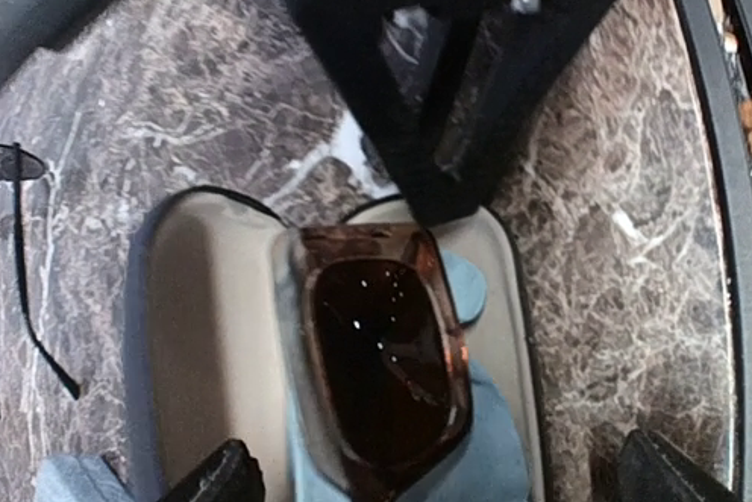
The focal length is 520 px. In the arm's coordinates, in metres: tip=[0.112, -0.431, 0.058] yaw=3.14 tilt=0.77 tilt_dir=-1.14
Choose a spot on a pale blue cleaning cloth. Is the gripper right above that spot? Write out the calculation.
Pale blue cleaning cloth: pixel (476, 496)
Spot straight below the gripper: (487, 438)
Gap right in the picture ~ -0.002 m
Gap up in the picture ~ -0.014 m
Picture right, in the arm's axes = (cos(yaw), sin(yaw)) = (cos(3.14), sin(3.14)) = (-1.000, 0.002)
Picture up, in the arm's axes = (-sin(yaw), cos(yaw)) = (-0.002, -1.000)
Move = gap right * picture right + gap up * picture up = -0.002 * (-1.000, 0.002) + (-0.014) * (-0.002, -1.000) = (0.002, 0.014) m
Goal = tip + move = (0.112, -0.431) + (0.002, 0.014) = (0.114, -0.417) m
Distance to move = sqrt(0.002**2 + 0.014**2) = 0.014 m
Lined up (within 0.02 m)? 0.014 < 0.02, so yes
